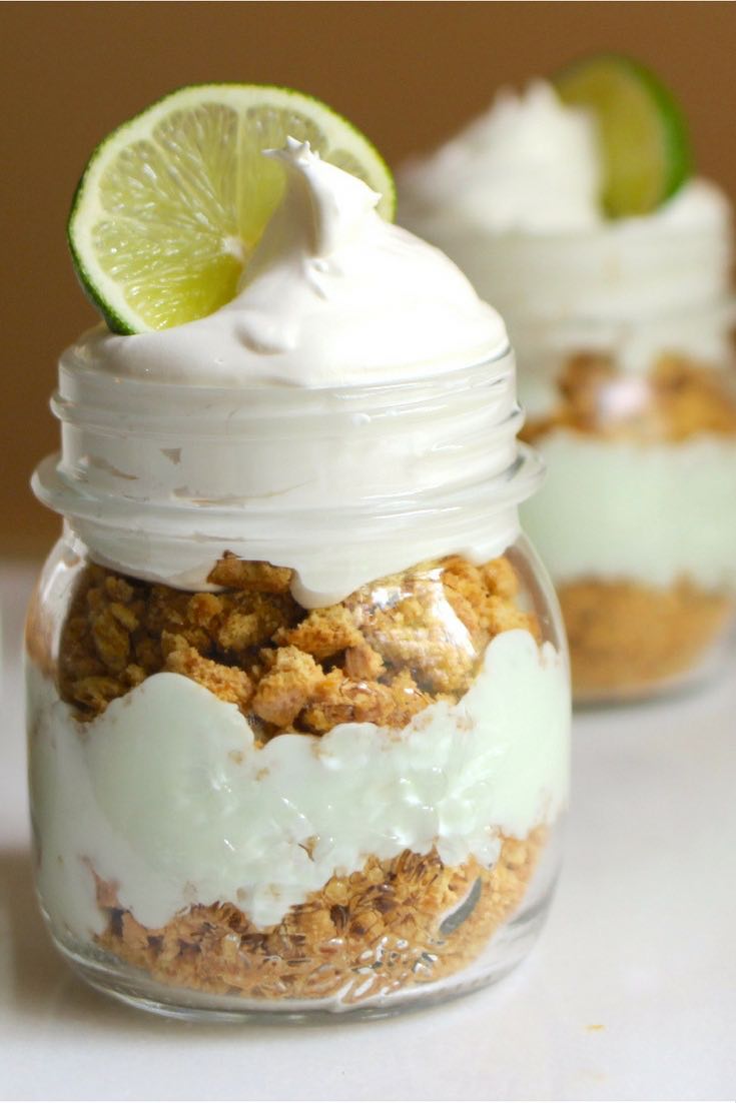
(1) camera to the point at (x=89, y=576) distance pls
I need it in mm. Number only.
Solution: 399
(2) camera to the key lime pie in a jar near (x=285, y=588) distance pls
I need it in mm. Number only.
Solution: 381
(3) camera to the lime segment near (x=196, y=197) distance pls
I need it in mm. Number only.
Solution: 405
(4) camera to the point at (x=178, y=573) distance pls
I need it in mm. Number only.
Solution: 382
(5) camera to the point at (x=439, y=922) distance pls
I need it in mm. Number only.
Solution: 390
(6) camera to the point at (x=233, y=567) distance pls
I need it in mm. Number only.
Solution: 380
